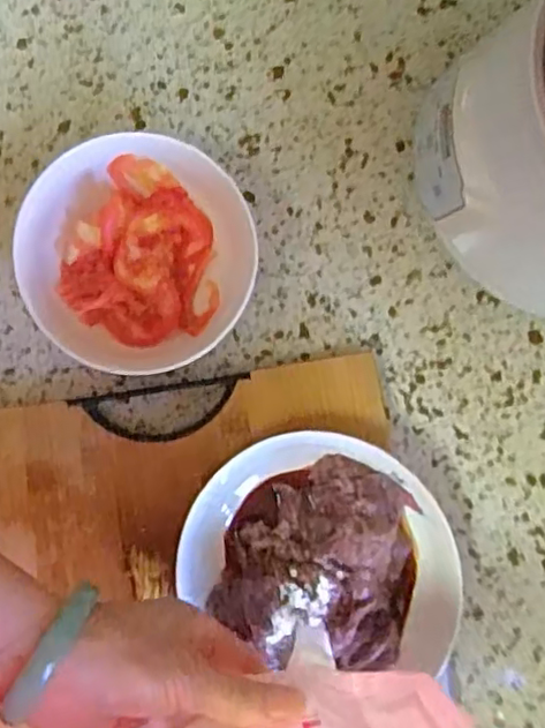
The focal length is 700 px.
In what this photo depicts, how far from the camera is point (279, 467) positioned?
463 mm

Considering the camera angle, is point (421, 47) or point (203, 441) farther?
point (421, 47)

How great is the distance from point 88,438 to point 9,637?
0.500 feet

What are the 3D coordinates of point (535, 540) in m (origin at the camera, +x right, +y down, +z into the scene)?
(0.170, 0.110, 0.522)

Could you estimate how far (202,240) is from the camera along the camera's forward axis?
18.33 inches

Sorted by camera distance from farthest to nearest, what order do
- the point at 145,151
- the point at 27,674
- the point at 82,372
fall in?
the point at 82,372 > the point at 145,151 > the point at 27,674

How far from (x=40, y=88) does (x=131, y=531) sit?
0.321m

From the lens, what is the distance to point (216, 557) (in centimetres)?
45.4

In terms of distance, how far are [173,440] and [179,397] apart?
0.122ft

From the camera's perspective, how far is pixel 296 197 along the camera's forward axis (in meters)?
0.502

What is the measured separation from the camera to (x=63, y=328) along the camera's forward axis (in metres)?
0.454

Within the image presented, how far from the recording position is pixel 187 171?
0.441m

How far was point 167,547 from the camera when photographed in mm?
461

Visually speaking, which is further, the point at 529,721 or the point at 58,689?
the point at 529,721

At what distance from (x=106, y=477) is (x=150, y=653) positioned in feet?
0.449

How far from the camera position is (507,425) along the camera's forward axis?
20.53 inches

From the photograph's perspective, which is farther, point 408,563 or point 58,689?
point 408,563

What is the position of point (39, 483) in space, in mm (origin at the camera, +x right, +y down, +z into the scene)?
(-152, 73, 447)

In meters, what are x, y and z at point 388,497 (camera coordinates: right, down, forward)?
(0.067, 0.076, 0.459)

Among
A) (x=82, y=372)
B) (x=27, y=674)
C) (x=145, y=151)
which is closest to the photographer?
(x=27, y=674)

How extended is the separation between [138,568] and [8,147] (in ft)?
1.001

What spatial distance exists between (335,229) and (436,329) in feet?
0.328

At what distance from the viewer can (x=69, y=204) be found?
0.457m
